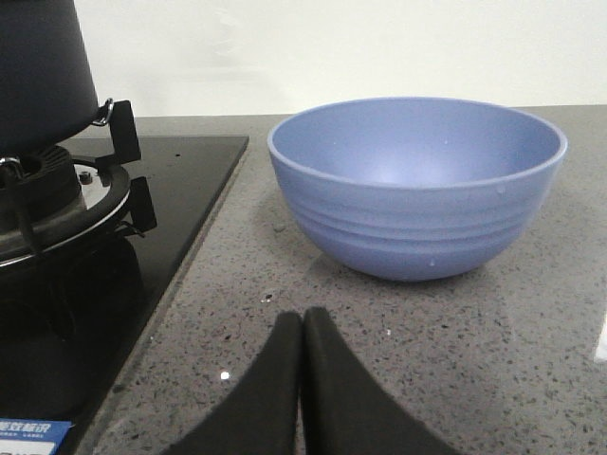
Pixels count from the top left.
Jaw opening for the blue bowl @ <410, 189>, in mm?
About 119 mm, judging by the image.
